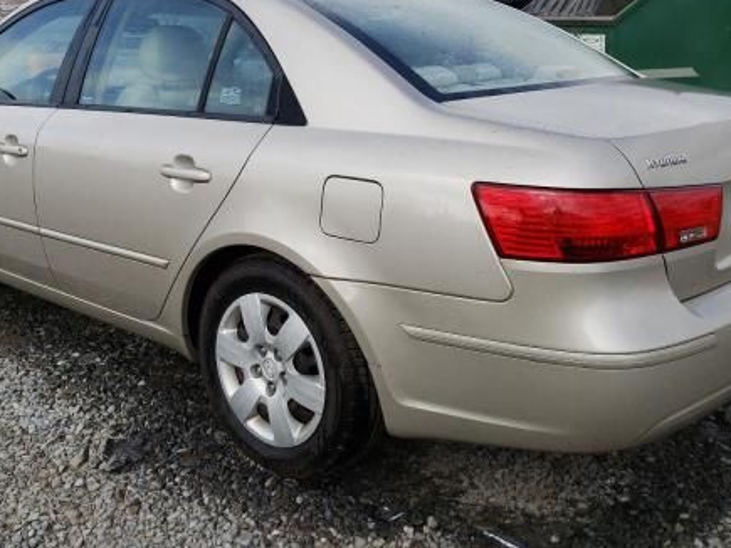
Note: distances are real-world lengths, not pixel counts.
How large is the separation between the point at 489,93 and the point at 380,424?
100 centimetres

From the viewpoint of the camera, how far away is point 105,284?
322 centimetres

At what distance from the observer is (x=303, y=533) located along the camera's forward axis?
8.43 feet

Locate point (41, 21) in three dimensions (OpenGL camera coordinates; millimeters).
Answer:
(-1336, 1041, -3683)

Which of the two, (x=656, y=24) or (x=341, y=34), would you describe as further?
(x=656, y=24)

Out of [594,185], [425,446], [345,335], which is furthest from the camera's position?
[425,446]

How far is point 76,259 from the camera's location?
10.8ft

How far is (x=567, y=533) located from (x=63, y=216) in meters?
2.02

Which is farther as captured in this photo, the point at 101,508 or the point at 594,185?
the point at 101,508

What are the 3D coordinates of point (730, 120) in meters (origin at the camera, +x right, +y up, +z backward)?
(0.99, 0.42, -2.49)

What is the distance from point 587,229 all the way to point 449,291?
1.19 feet

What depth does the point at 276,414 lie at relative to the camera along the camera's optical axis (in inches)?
108

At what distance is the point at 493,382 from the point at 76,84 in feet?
6.56

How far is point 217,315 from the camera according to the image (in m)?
2.83

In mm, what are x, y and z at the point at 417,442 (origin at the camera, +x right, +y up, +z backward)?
(173, -561, -3037)

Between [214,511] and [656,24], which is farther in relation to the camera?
[656,24]

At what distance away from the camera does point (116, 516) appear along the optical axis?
2642 millimetres

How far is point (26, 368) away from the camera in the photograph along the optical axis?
143 inches

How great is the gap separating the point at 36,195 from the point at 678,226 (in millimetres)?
2292

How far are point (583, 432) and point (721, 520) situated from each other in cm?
67

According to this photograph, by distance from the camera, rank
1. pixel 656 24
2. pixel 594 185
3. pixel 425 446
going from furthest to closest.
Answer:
pixel 656 24 → pixel 425 446 → pixel 594 185

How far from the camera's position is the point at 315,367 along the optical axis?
8.68 ft

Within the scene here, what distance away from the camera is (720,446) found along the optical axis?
9.82ft
